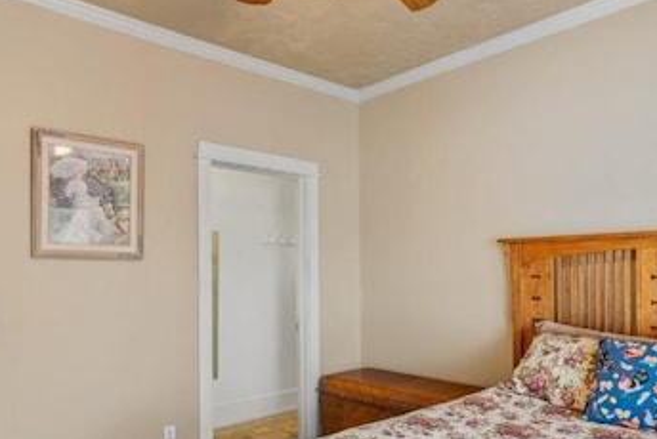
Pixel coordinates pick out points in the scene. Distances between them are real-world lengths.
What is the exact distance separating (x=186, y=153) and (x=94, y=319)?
42.5 inches

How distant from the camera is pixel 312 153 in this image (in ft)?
12.9

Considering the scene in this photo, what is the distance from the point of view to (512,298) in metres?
3.01

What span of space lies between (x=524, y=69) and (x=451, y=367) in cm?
188

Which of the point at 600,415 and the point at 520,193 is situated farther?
the point at 520,193

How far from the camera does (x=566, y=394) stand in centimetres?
230

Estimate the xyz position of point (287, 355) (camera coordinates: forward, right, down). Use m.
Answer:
(5.03, -0.38, 1.30)

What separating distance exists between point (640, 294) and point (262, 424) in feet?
10.6

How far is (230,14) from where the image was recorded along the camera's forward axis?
9.97 ft

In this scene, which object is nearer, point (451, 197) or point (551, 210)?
point (551, 210)

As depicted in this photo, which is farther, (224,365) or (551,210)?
(224,365)

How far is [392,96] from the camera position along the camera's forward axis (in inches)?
157

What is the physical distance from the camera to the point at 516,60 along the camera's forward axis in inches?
127

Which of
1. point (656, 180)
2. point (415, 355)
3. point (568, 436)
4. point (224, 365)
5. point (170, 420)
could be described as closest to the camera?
point (568, 436)

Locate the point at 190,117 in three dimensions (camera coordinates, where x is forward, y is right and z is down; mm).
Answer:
(3360, -813, -590)

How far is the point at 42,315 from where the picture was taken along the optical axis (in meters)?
2.73

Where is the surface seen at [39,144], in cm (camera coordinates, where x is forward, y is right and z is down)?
(279, -141, -35)

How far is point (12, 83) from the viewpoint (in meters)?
2.78

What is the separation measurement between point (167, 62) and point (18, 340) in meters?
1.71

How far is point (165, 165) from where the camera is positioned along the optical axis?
10.6 ft

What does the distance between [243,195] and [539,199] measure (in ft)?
8.64

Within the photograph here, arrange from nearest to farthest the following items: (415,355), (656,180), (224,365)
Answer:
(656,180) < (415,355) < (224,365)

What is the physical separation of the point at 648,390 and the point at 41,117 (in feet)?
9.93
